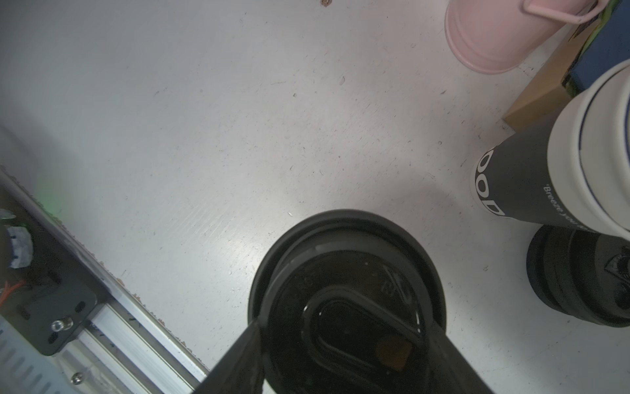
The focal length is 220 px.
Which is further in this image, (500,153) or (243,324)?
(243,324)

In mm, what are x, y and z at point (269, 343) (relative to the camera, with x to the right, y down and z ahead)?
(-21, 50, 84)

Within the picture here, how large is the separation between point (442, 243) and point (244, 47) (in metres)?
0.27

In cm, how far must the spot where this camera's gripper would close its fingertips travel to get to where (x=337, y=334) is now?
1.0

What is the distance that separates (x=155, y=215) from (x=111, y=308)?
91mm

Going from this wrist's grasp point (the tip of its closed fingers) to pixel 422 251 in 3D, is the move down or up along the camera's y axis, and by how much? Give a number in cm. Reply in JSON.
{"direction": "up", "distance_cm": 3.2}

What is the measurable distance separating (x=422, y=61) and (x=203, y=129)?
0.23m

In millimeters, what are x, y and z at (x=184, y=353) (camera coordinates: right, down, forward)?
(-135, 133, 209)

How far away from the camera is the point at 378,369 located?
0.08 metres

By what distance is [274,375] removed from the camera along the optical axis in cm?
8.4

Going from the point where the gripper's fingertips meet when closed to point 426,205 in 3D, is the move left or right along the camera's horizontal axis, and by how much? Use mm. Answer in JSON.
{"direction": "right", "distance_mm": 93}

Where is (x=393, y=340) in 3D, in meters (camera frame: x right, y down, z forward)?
(0.025, 0.048, 0.082)

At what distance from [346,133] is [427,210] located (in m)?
0.10

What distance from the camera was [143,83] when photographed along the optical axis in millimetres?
221

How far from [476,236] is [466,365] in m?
0.18

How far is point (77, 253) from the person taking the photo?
20.8cm

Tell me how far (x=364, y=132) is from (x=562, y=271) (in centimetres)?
20.0

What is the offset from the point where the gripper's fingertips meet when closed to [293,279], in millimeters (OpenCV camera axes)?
(-17, -24, -11)

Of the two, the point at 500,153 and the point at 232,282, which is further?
the point at 232,282

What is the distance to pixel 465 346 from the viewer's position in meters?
0.21

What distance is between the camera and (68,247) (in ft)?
0.68

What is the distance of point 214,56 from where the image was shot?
22.1 centimetres

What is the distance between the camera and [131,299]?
211mm

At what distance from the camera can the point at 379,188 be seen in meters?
0.21

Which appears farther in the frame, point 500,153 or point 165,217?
point 165,217
